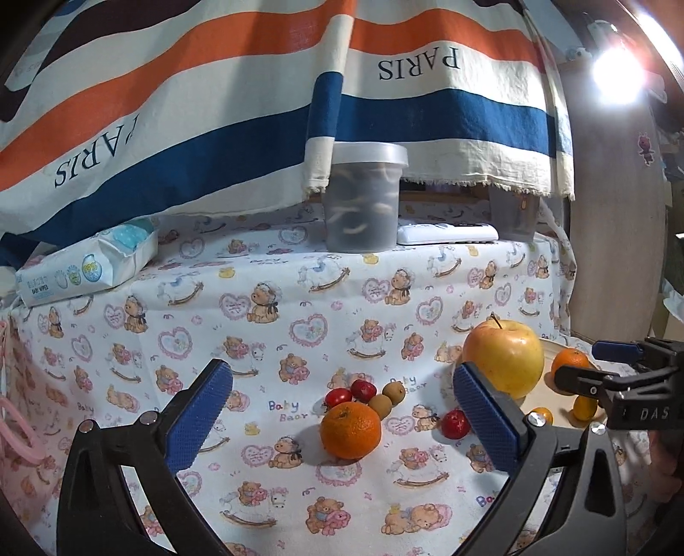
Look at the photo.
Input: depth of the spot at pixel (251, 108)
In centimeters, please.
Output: 21.2
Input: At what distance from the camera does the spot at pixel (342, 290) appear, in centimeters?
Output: 24.3
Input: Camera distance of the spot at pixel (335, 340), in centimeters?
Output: 25.1
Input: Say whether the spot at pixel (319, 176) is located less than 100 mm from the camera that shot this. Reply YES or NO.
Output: NO
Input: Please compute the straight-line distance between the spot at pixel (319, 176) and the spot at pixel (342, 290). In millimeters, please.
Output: 104
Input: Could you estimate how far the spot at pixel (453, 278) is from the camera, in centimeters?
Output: 27.7
